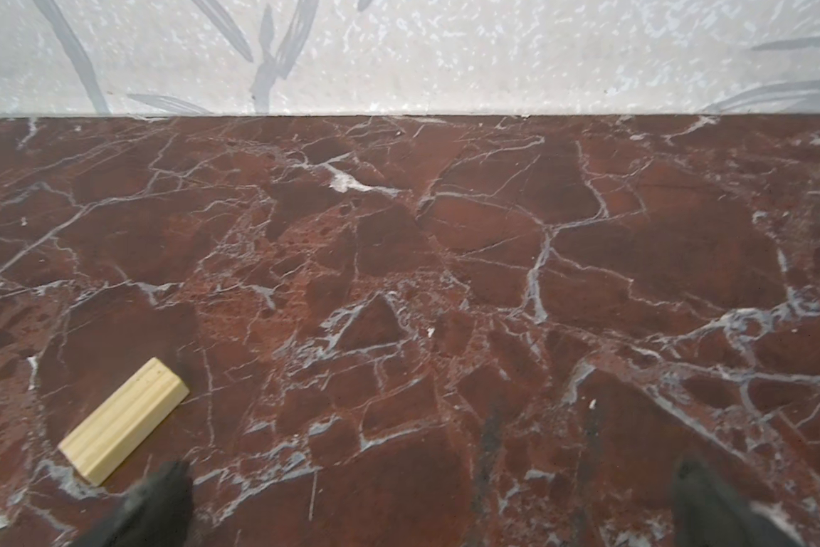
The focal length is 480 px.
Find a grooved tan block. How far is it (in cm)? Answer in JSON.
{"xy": [127, 416], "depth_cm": 27.1}
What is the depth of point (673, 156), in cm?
41.4
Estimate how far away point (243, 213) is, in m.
0.407
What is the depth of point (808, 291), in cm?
31.0
